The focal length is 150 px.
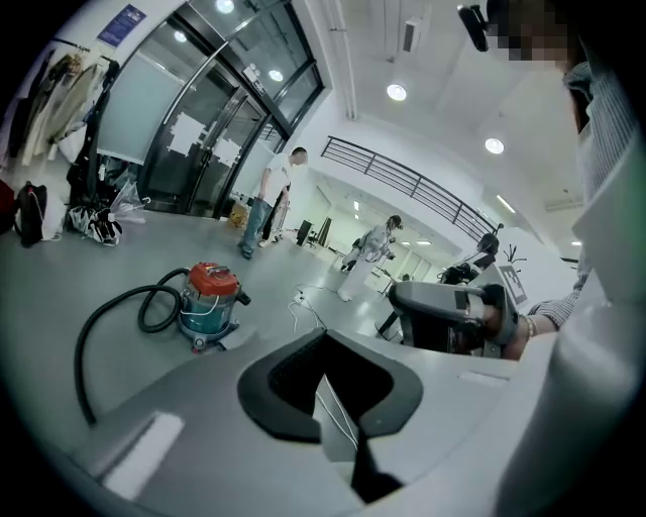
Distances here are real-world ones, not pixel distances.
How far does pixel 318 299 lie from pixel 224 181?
114.69 inches

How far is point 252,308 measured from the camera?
4.052 feet

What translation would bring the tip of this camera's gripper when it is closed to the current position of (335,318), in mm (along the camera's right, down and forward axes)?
(147, 715, 1679)

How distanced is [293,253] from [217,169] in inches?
94.54

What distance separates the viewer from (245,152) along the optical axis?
101.86 inches

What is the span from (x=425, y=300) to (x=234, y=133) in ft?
11.585

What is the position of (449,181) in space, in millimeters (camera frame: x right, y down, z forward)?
(3928, -2329, 3638)

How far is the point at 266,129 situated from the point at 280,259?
3005 millimetres

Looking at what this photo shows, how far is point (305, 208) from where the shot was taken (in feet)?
19.132

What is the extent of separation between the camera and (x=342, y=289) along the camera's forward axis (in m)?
2.495

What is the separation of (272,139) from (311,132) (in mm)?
1138

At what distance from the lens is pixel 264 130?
2.764 m

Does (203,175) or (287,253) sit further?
(287,253)

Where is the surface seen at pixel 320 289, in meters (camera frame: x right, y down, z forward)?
(-0.041, 0.538, 2.434)

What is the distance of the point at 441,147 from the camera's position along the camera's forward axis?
3.547 meters

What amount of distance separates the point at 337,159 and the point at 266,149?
226.4cm

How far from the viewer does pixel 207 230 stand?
215.8 cm

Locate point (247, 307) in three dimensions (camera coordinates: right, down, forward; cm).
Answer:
(-65.3, 44.7, 121.1)

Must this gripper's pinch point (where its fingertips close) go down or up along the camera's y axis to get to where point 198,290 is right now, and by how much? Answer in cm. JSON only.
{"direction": "down", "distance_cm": 11.6}

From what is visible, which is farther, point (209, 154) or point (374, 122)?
point (374, 122)

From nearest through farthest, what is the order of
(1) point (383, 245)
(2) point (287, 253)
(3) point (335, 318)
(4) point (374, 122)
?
(3) point (335, 318)
(1) point (383, 245)
(2) point (287, 253)
(4) point (374, 122)

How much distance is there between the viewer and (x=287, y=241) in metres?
4.524

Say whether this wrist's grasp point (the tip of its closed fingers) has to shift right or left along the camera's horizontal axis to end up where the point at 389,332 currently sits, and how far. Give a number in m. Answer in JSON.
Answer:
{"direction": "right", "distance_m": 0.970}

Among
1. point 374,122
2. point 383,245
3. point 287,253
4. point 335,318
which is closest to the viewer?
point 335,318

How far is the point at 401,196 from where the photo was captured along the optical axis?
3.938 meters

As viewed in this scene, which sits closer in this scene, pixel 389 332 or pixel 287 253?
pixel 389 332

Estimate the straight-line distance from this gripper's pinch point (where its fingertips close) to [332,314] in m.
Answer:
1.870
